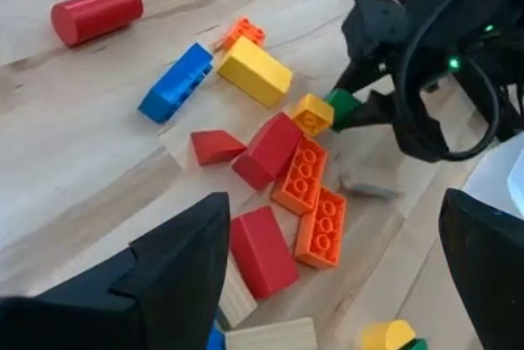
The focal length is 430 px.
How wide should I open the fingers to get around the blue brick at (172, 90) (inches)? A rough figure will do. Best guess: 1in.
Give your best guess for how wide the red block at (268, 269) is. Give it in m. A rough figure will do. Best guess: 0.04m.
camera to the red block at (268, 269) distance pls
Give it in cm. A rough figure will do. Maybe 31cm.
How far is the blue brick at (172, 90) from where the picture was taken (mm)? Depth: 315mm.
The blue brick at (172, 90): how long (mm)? I make the blue brick at (172, 90) about 71mm.
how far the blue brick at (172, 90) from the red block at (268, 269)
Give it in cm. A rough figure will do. approx 15cm
